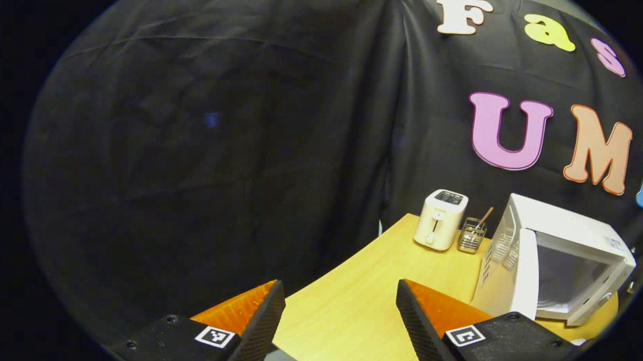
From this vantage point, how far off is the cream toaster at (441, 219) in cm?
54.8

From this vantage point, how far off is pixel (162, 220) in cm?
39.0

From this vantage point, how far off is pixel (497, 87) in cm?
54.5

From this vantage point, how far off is pixel (447, 179) in cm?
76.8

From this vantage point, how far off is pixel (277, 141) in cm?
55.9

From this vantage point, how far off is pixel (463, 122) in cm?
69.3

Depth-wise, which is further back, pixel (175, 131) or pixel (255, 76)?
pixel (255, 76)

